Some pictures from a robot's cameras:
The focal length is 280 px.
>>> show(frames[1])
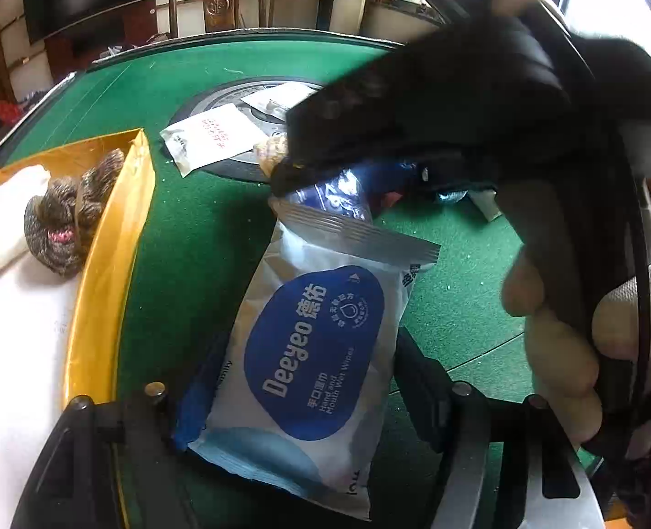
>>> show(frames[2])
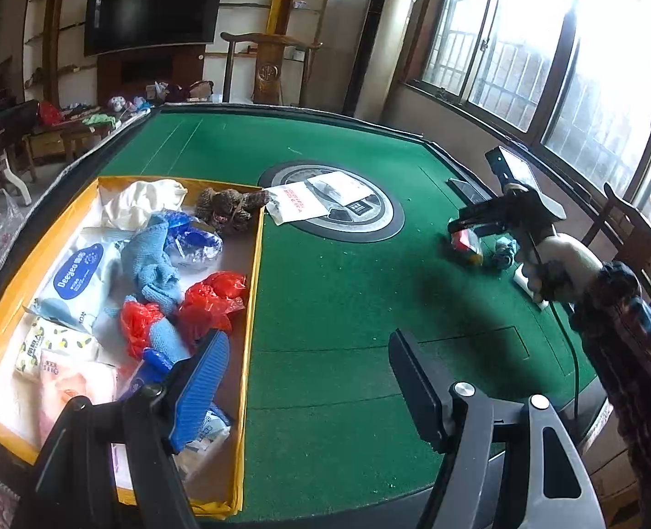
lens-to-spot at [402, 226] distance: 40.6 cm.
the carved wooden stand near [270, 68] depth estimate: 103.4 cm.
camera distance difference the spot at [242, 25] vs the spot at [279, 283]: 138.9 cm.
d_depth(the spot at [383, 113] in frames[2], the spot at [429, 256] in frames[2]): 179.8 cm.
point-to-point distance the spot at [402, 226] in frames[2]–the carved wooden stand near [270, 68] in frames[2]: 109.6 cm.
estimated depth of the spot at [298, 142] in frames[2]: 56.1 cm.
